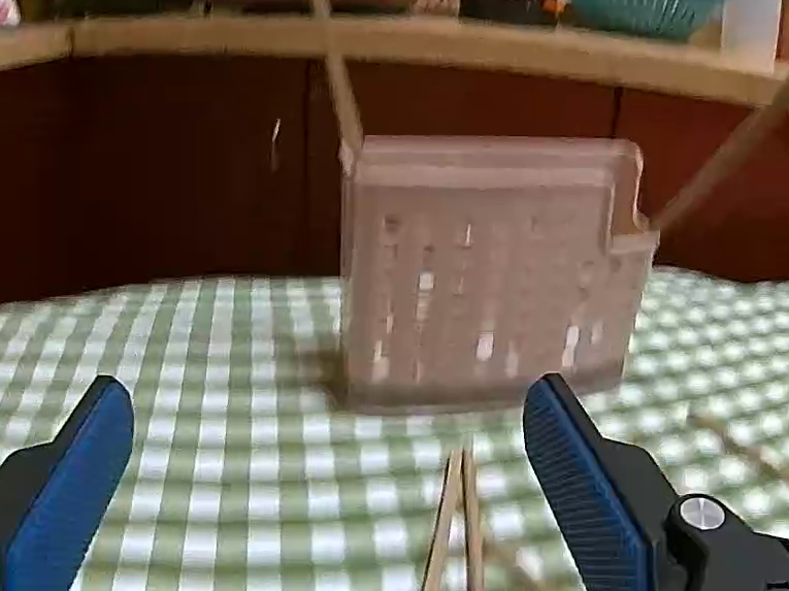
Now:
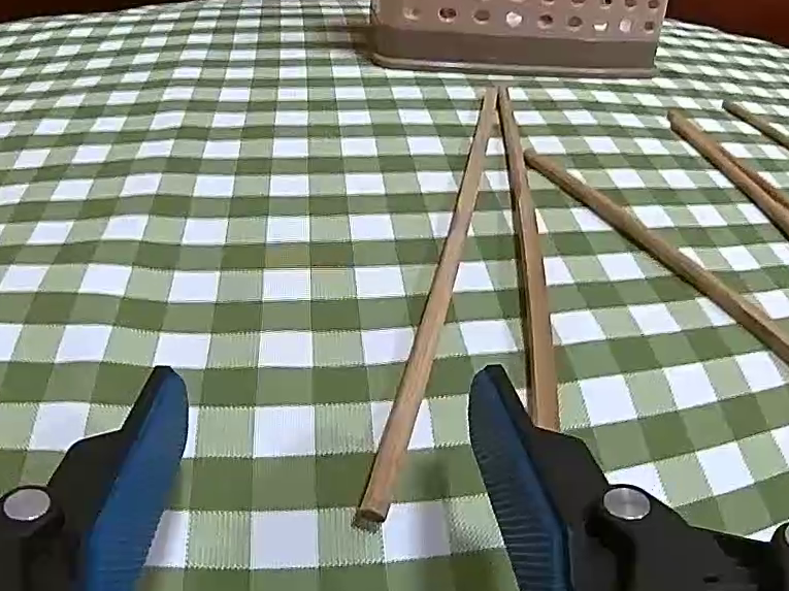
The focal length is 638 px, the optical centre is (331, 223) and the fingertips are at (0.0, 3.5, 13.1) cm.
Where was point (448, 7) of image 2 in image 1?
[417, 359]
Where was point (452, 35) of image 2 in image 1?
[421, 387]
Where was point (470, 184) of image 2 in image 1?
[430, 590]
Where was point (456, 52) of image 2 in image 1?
[425, 398]
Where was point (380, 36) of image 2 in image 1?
[349, 380]
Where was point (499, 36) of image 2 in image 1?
[468, 384]
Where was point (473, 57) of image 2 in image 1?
[442, 400]
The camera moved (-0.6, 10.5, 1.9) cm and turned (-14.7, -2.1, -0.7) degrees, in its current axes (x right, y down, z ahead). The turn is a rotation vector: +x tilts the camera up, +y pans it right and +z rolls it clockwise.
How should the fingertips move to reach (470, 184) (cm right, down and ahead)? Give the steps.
Same point in image 1: (430, 590)
Lens distortion: too large to triangulate
Depth ~ 24.3 cm
Right of the camera = (x - centre x) * depth / focal length = (470 - 331) * 24.3 / 638 = 5.3 cm
Down from the camera = (y - centre y) * depth / focal length = (184 - 223) * 24.3 / 638 = -1.5 cm
Offset = (right, down, depth) - fingertips = (5.3, -1.5, 24.3) - (0.0, 3.5, 13.1) = (5.3, -5.0, 11.2) cm
Would the fingertips close on that exact spot? no
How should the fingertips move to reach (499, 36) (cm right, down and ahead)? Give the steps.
Same point in image 1: (468, 384)
Lens distortion: too large to triangulate
Depth ~ 33.7 cm
Right of the camera ~ 9.4 cm
Down from the camera ~ -10.5 cm
Offset = (right, down, depth) - fingertips = (9.4, -10.5, 33.7) - (0.0, 3.5, 13.1) = (9.4, -14.0, 20.6) cm
Would the fingertips close on that exact spot? no
